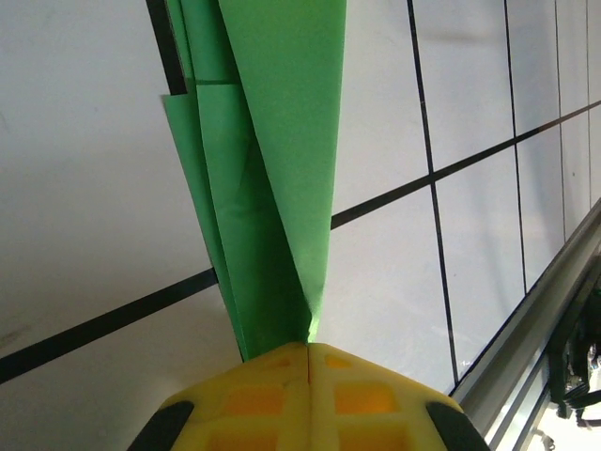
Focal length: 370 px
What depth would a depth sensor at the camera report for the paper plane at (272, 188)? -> 0.088 metres
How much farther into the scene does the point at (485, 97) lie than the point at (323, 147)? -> 0.091 metres
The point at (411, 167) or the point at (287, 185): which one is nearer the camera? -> the point at (287, 185)
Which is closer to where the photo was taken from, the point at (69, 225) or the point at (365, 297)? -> the point at (69, 225)
